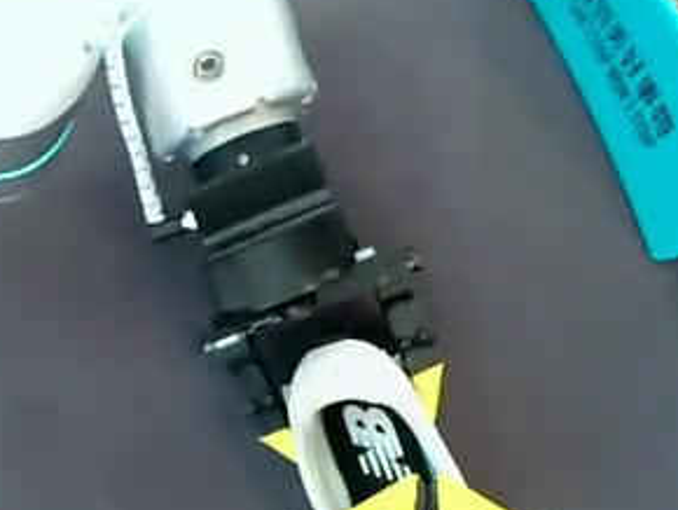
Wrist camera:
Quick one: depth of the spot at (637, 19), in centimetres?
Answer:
26.0 centimetres.
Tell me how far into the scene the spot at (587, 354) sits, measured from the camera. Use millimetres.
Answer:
Approximately 320 millimetres.
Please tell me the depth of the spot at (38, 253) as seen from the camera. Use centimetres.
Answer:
37.1 centimetres.
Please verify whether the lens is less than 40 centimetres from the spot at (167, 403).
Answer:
Yes.
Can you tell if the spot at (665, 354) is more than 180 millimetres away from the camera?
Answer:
Yes.
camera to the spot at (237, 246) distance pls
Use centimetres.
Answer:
22.8 centimetres.
